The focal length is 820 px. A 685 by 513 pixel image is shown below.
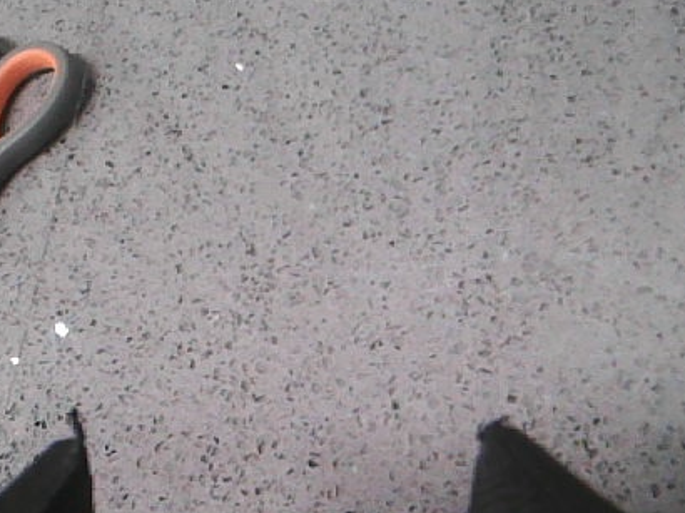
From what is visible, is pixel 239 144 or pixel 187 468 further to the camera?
pixel 239 144

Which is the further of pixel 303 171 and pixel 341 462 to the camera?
pixel 303 171

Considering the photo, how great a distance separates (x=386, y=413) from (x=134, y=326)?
8.8 cm

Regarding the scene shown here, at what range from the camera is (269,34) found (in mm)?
303

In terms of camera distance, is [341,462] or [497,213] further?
[497,213]

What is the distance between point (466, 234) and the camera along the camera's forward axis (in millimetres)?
246

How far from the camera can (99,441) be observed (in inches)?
9.57

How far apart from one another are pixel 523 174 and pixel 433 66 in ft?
0.176

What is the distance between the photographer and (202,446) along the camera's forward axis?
23.4 centimetres

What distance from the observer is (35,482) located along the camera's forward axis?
0.095 metres

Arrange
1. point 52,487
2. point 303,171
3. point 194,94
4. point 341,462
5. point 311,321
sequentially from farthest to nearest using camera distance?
point 194,94
point 303,171
point 311,321
point 341,462
point 52,487

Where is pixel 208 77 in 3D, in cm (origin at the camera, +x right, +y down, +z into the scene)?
(-5.0, -6.6, 30.1)

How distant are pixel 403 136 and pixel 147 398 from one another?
0.116 m

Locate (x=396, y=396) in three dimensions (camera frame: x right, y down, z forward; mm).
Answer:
(15, 39, 228)

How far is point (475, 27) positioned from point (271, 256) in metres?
0.104

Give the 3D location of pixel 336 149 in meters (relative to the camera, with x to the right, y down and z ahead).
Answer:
(-0.002, -0.035, 0.272)

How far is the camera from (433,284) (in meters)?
0.241

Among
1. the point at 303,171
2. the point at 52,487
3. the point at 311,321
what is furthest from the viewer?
the point at 303,171

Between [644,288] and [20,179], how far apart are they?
0.217 meters

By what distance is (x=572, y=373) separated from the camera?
0.220m

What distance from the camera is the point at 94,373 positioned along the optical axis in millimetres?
254

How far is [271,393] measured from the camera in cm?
23.7

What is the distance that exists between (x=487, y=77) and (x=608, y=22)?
41 mm
